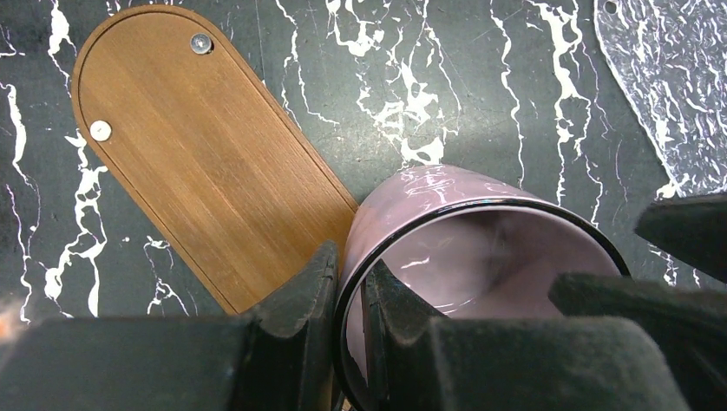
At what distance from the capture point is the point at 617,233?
253 millimetres

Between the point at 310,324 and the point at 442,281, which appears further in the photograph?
the point at 442,281

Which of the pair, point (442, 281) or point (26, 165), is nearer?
point (442, 281)

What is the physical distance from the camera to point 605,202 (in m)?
0.251

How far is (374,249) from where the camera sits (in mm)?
102

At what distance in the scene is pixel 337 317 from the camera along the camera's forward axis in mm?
107

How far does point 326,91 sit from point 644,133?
211 mm

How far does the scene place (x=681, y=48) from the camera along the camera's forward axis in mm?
246

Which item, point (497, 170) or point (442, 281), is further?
point (497, 170)

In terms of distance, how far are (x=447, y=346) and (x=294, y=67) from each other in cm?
23.4

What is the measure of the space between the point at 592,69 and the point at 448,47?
0.096m

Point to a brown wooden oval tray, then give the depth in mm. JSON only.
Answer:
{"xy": [193, 171], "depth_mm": 213}

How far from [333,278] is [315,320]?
0.037 meters

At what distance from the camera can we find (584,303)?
99 millimetres

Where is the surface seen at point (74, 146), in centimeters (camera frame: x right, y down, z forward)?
(-18.6, -3.8, 23.5)

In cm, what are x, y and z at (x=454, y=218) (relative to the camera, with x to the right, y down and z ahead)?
(4.4, 0.6, 18.4)

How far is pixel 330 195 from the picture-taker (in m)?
0.218

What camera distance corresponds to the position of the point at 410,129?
0.243 meters

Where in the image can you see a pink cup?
(427, 201)
